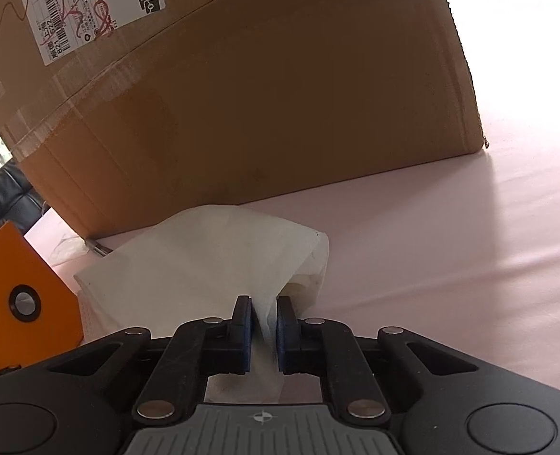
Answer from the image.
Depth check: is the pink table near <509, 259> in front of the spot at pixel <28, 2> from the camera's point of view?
Yes.
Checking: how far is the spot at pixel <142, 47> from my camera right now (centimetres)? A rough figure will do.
20 centimetres.
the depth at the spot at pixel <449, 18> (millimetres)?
147 millimetres.
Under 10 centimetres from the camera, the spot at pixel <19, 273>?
No.
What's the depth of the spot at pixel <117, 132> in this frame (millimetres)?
253 millimetres.
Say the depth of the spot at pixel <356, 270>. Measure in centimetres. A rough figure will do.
17 centimetres.
